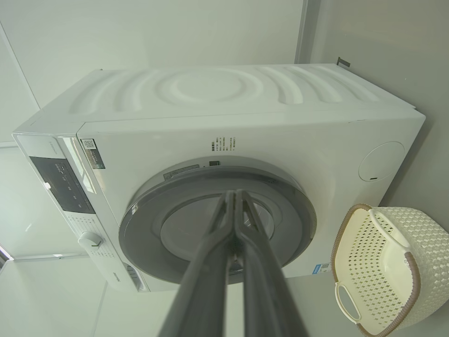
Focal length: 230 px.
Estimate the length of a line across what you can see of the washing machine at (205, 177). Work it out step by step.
True span ≈ 75.0 cm
Opposite edges: (41, 183), (396, 172)
Span in the image = √((396 − 41)² + (183 − 172)²) = 355 px
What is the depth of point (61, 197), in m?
0.478
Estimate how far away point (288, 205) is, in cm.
49.2
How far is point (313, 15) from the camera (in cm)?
87.6
